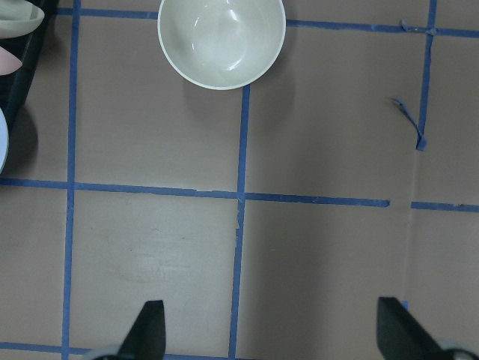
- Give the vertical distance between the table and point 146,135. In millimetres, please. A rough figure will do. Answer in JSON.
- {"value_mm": 0}
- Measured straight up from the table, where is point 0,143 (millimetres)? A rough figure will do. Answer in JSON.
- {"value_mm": 49}
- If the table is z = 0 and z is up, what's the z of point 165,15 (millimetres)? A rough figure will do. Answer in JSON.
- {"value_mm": 64}
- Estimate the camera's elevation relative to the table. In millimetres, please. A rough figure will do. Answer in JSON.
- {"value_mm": 487}
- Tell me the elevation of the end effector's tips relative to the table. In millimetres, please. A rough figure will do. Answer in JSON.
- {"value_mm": 330}
